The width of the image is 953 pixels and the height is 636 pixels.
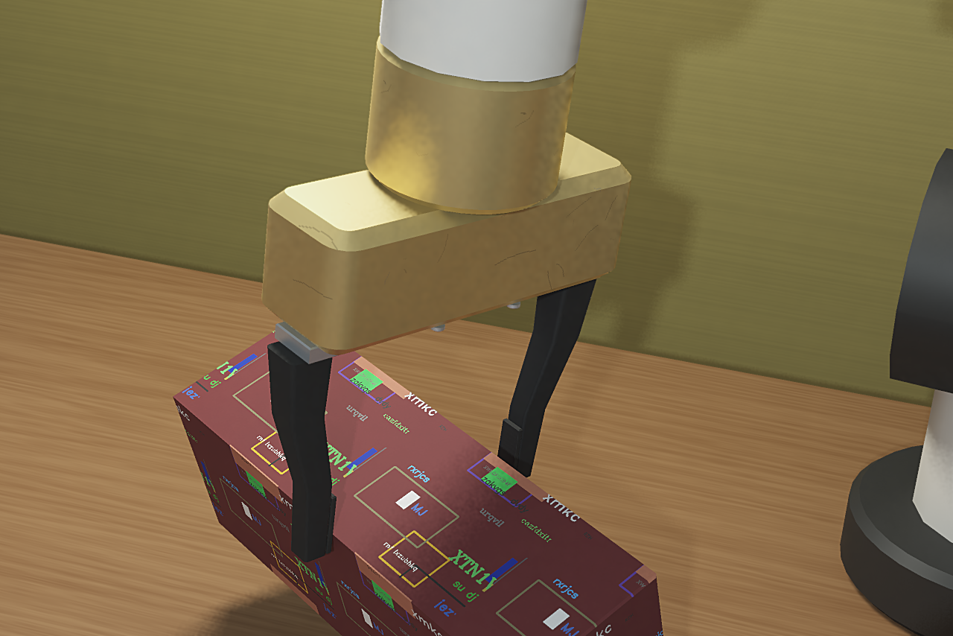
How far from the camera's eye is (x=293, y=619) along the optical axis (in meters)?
0.718

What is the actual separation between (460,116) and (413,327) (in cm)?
7.2

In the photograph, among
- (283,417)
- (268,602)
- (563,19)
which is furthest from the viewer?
(268,602)

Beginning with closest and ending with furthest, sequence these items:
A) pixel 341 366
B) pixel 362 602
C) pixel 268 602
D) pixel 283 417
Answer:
pixel 283 417, pixel 362 602, pixel 341 366, pixel 268 602

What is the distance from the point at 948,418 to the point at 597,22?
0.426 metres

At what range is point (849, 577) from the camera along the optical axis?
773 millimetres

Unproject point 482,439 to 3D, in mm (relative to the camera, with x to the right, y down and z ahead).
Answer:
(3, 62, 866)

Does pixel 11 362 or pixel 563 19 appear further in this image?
pixel 11 362

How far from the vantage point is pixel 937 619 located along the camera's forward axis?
2.371 ft

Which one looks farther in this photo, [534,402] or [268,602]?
[268,602]

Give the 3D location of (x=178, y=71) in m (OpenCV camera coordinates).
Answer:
(-0.204, -0.168, 1.166)

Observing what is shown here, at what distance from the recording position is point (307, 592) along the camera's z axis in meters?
0.663

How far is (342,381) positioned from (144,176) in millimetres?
595

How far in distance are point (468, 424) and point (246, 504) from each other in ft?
0.765

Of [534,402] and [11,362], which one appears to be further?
[11,362]

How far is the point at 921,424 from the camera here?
0.910 meters

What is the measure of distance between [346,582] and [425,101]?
0.188 m

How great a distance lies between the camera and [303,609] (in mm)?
725

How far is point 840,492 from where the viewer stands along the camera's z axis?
2.759 feet

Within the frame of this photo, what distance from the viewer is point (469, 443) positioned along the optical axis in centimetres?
62.1

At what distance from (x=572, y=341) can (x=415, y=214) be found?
0.123 m

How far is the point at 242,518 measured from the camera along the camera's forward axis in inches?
26.75

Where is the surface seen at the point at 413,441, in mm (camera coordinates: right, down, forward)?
(-23, 45, 626)
